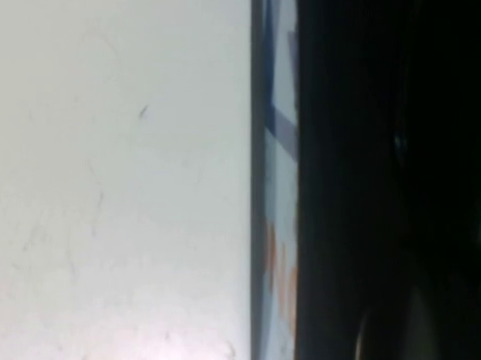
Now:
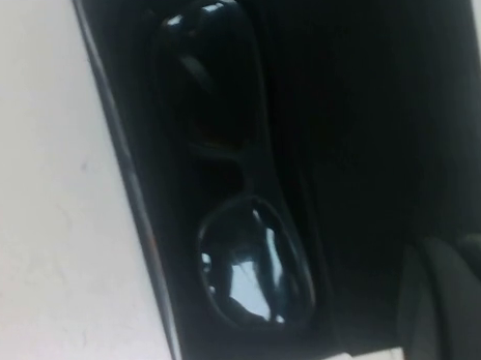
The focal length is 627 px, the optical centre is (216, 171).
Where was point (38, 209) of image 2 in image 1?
[57, 160]
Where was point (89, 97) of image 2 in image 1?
[180, 2]
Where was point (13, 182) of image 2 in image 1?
[27, 109]
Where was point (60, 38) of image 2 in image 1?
out of view
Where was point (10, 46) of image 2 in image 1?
out of view
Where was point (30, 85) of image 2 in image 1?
out of view
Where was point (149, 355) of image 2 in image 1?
out of view
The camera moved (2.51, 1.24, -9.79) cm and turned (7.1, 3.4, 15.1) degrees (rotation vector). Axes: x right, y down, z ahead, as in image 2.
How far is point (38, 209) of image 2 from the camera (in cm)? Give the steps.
In image 1: (57, 160)
Lens distortion: small
With the camera's turn undone = (57, 160) rotated by (-7.1, -3.4, -15.1) degrees = (28, 286)
Parallax in y = 286 - 209 = 77 px
Pixels from centre = 286 - 171 = 115 px
Depth = (focal length · move down - pixels from centre · move ahead) / parallax = (627 · 1.24 - 115 · (-9.79)) / 77 = (777.48 - (-1125.85)) / 77 = 1903.33 / 77 = 24.7 cm
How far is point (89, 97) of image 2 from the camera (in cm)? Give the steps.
In image 1: (180, 2)
Lens distortion: small
With the camera's turn undone = (180, 2) rotated by (-7.1, -3.4, -15.1) degrees = (112, 101)
Parallax in x = 112 - 89 = 23 px
Pixels from centre = 112 - 216 = -104 px
Depth = (focal length · move right - pixels from centre · move ahead) / parallax = (627 · 2.51 - (-104) · (-9.79)) / 23 = (1573.77 - 1018.16) / 23 = 555.61 / 23 = 24.2 cm
